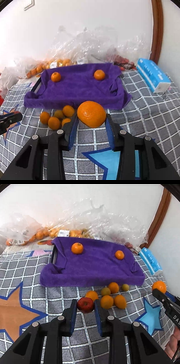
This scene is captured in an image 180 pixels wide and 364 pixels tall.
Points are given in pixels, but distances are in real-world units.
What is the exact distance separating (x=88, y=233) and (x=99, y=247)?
0.091m

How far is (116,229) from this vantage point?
0.353 meters

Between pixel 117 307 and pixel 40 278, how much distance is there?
0.720ft

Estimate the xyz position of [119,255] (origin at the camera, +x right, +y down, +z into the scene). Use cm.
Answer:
(12.3, -8.1, 34.0)

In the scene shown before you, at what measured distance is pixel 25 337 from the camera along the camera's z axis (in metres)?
0.039

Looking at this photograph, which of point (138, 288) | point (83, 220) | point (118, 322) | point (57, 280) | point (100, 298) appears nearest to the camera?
point (118, 322)

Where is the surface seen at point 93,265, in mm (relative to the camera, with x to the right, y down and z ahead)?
(11, -28, 289)

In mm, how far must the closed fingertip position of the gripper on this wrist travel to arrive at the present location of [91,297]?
66

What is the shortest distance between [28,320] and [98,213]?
50.0 centimetres

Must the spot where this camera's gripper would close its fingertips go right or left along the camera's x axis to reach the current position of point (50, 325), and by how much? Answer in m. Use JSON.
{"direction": "left", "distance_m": 0.026}

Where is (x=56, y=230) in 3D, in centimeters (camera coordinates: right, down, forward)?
(-15.9, -21.2, 35.2)

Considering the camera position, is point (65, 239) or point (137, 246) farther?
point (137, 246)

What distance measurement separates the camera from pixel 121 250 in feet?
1.269

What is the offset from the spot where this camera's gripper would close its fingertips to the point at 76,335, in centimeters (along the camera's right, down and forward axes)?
(-2.0, 8.3, 1.5)

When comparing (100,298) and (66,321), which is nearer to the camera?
(66,321)

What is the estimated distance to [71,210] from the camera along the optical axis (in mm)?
305

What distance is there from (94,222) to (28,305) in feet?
1.400

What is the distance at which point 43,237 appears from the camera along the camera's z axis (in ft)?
1.161

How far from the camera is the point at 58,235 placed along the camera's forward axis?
354 mm

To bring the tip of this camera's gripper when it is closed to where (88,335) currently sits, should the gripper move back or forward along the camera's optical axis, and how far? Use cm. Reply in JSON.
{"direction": "forward", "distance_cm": 1.9}

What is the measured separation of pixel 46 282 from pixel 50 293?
30mm

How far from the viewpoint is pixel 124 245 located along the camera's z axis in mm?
394

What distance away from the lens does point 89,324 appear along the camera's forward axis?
0.167m

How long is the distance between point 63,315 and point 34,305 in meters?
0.133

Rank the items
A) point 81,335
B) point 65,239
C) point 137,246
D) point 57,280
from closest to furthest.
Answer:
point 81,335
point 57,280
point 65,239
point 137,246

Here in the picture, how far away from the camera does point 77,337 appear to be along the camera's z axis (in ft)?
0.458

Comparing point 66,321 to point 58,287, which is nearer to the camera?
point 66,321
